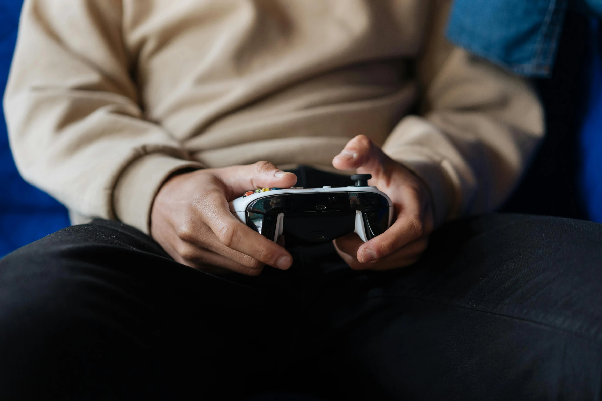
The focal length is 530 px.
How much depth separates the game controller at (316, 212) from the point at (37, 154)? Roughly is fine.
22 cm
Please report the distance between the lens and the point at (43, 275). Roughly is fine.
44 cm
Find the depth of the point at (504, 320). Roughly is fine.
50 cm
